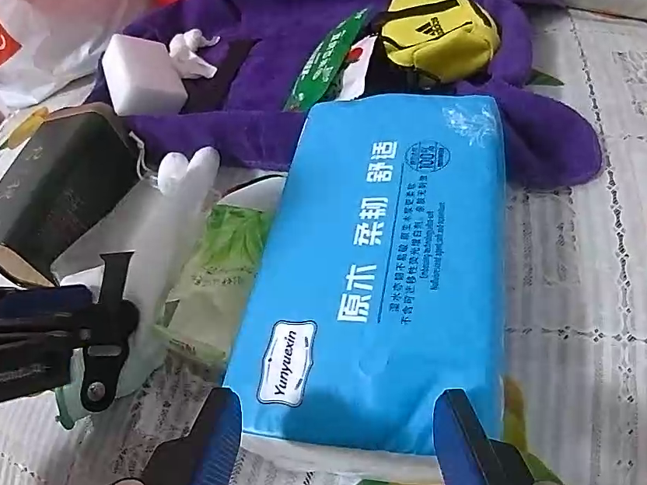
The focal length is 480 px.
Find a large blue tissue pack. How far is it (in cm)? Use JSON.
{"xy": [376, 301], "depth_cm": 14.6}
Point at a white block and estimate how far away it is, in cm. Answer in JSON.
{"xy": [143, 81], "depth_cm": 30.3}
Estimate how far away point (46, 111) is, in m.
0.456
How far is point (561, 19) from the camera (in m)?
0.299
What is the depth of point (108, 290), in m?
0.224
